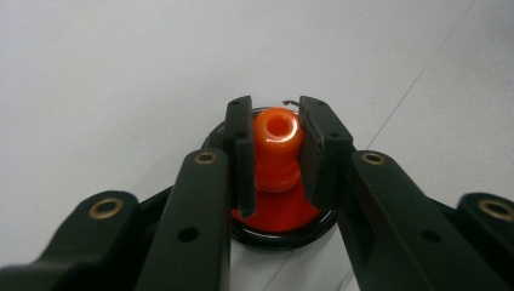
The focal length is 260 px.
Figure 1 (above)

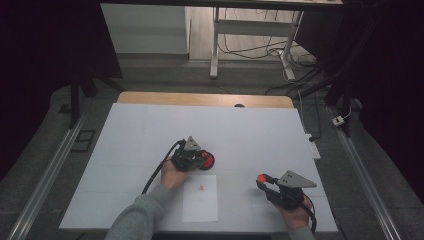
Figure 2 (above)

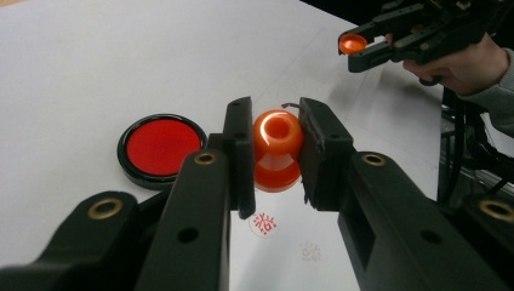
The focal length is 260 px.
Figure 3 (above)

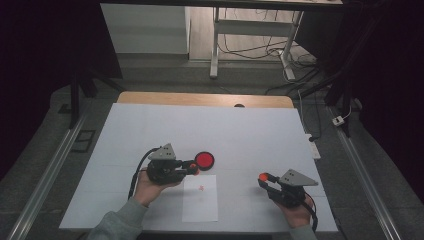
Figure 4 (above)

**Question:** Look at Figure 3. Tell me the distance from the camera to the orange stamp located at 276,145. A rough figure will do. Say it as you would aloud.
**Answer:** ninety-nine millimetres

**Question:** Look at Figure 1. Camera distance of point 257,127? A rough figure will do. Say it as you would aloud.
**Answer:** one hundred two millimetres

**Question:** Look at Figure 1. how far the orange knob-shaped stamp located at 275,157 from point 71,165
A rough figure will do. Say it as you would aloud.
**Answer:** ninety-nine millimetres

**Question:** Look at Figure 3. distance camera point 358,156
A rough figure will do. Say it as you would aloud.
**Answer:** seventy-eight millimetres

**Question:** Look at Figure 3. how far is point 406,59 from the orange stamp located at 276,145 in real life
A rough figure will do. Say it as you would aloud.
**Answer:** two hundred fifty-nine millimetres

